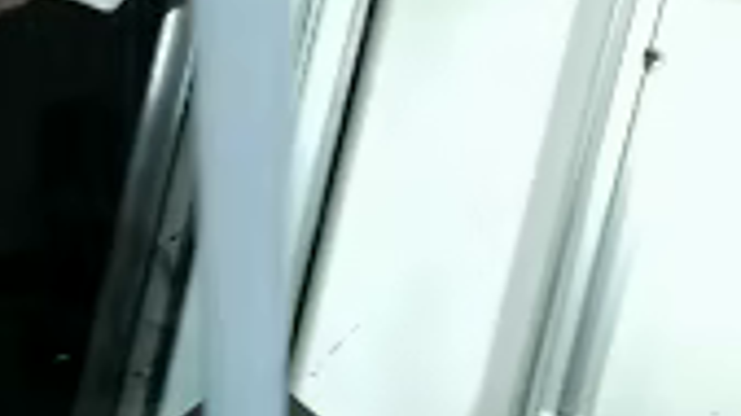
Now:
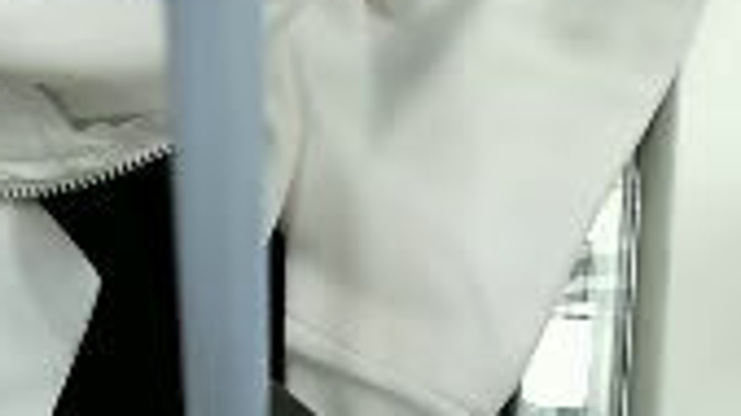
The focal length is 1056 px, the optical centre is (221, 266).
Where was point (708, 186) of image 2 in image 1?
out of view
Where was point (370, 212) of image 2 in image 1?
out of view
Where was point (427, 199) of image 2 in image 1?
out of view
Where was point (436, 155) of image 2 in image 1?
out of view
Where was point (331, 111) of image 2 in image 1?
out of view
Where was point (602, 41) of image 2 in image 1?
out of view
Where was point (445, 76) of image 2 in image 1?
out of view
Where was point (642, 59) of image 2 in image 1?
out of view
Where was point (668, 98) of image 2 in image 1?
out of view
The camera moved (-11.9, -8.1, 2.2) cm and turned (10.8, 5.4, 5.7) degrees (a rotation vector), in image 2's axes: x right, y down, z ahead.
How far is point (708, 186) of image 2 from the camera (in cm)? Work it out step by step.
Same point in image 1: out of view, so can't triangulate
Depth by eye ≈ 33.6 cm
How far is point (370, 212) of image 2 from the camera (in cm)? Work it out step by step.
Same point in image 1: out of view, so can't triangulate
Depth by eye ≈ 28.0 cm
